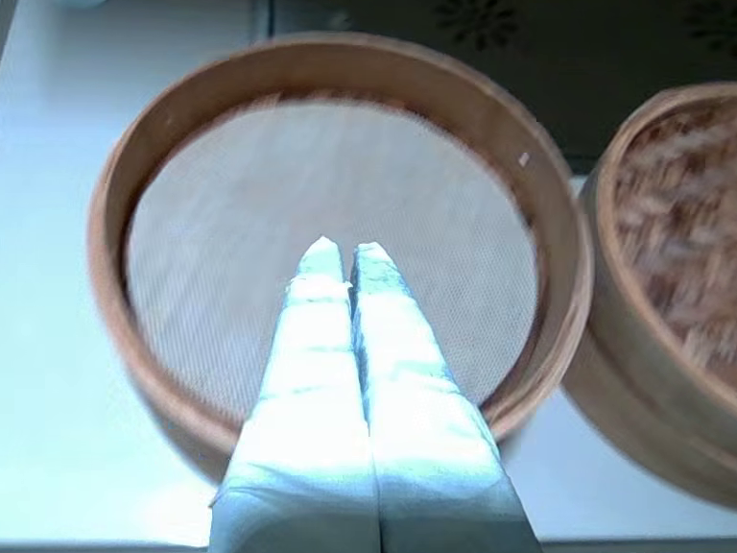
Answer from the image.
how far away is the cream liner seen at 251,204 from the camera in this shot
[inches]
Around 13.0 in

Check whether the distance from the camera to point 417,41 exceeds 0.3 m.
Yes

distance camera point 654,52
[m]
Around 0.546 m

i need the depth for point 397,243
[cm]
Around 33.7 cm

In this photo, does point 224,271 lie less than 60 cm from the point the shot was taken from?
Yes

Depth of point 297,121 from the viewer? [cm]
Around 36.2 cm

